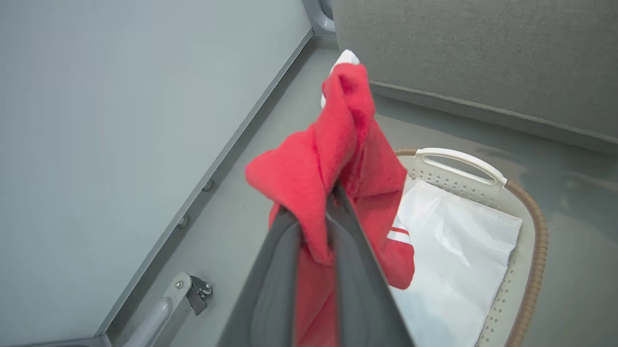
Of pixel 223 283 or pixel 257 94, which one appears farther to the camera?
pixel 257 94

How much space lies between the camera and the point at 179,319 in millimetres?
510

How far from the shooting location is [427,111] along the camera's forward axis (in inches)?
20.92

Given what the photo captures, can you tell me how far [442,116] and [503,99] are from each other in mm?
164

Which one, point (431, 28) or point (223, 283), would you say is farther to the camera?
point (223, 283)

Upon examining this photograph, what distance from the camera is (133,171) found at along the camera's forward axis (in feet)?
1.46

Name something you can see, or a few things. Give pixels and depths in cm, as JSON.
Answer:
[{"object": "red cloth", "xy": [329, 158], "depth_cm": 8.9}]

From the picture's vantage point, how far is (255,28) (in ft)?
1.81

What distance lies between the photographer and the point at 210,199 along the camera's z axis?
25.26 inches

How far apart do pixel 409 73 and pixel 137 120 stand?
1.628ft

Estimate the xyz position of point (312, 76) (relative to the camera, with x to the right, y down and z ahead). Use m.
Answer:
(0.008, -0.271, 0.715)

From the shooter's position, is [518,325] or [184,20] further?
[184,20]

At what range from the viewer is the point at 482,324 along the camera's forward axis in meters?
0.30

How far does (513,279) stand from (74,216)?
0.68m

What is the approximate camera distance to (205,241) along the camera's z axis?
58.8 cm

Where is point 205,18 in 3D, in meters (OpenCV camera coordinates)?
(-0.207, -0.292, 0.454)

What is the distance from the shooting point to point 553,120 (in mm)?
331

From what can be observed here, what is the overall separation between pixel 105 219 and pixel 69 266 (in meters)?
0.10
